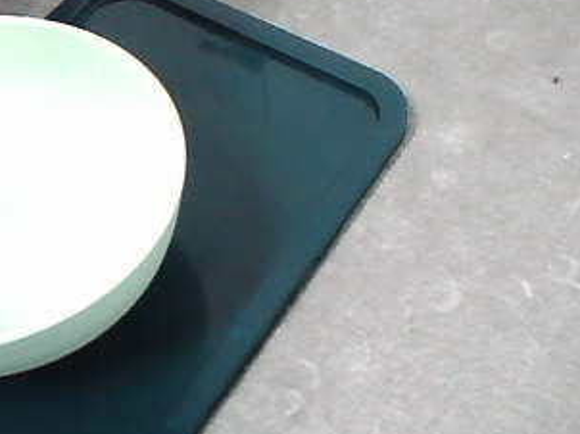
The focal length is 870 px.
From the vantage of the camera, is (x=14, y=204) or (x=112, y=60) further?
(x=14, y=204)

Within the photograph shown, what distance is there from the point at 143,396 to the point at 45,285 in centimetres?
5.6

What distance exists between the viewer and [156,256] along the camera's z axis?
0.271 metres

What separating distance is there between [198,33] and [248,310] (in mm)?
147

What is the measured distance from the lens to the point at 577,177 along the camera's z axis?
0.358 metres

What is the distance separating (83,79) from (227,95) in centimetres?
7.5

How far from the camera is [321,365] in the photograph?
305 mm

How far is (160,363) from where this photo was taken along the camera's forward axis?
0.301 metres

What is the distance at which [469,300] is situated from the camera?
0.321 meters

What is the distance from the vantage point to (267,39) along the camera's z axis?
1.286ft

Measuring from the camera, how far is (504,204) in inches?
13.73

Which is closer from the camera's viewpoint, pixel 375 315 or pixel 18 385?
pixel 18 385

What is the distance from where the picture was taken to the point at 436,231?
13.40 inches

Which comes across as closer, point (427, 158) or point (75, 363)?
point (75, 363)

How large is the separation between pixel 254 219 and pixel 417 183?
7.0 cm

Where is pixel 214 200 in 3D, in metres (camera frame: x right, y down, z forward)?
(-0.030, -0.006, 0.344)

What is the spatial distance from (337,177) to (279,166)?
0.078 feet

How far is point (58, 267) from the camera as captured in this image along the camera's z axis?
0.318m

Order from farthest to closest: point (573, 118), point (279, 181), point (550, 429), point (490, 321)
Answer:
point (573, 118) → point (279, 181) → point (490, 321) → point (550, 429)

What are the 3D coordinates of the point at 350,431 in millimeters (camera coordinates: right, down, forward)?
(21, 73, 290)

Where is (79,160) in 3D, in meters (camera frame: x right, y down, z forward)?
(-0.078, -0.020, 0.328)

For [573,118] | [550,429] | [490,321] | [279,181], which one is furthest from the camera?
[573,118]

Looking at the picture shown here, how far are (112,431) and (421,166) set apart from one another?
16.4 centimetres
